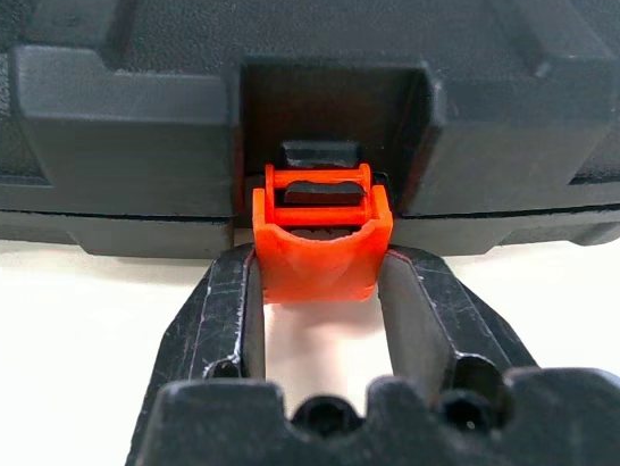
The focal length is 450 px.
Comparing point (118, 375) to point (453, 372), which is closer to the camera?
point (453, 372)

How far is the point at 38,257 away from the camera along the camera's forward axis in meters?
0.119

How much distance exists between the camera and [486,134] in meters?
0.089

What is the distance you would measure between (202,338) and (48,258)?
0.255 ft

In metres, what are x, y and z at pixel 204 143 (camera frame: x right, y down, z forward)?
(-0.020, -0.017, 0.084)

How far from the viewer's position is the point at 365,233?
96mm

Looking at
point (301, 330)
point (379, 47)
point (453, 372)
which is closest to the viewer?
point (453, 372)

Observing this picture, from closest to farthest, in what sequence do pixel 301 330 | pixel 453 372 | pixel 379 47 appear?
pixel 453 372, pixel 379 47, pixel 301 330

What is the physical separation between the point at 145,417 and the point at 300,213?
53mm

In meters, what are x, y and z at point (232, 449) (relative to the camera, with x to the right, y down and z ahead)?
(-0.009, 0.024, 0.048)

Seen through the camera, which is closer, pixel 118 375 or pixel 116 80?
pixel 116 80

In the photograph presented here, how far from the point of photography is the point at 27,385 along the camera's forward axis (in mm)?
100

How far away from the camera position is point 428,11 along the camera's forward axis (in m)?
0.099

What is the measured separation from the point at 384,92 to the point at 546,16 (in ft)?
0.143

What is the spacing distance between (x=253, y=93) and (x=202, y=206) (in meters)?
0.026

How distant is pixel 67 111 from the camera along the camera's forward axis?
0.255ft

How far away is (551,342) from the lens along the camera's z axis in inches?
5.08

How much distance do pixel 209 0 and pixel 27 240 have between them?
3.03 inches

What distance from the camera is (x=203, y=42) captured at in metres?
0.086

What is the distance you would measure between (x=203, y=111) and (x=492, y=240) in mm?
86

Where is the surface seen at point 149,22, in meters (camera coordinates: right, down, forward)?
(-0.031, -0.041, 0.087)

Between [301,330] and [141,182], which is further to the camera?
[301,330]

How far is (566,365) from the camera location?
0.127 metres
